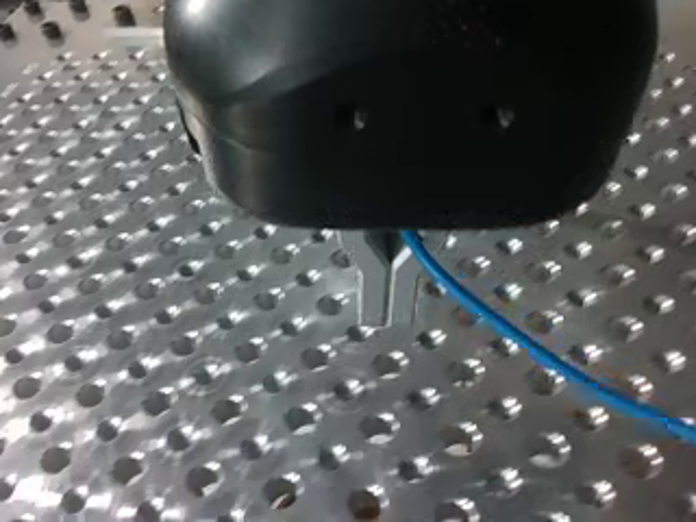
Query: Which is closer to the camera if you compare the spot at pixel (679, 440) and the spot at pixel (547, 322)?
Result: The spot at pixel (679, 440), by the look of it.
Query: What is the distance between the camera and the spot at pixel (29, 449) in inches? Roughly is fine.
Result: Somewhere near 7 inches.
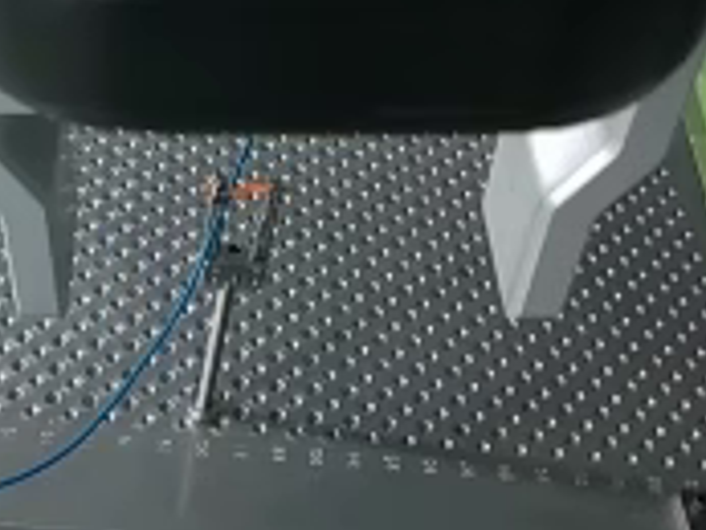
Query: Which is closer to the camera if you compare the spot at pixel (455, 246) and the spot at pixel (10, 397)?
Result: The spot at pixel (10, 397), by the look of it.
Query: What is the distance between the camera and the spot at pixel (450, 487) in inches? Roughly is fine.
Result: Somewhere near 26 inches.
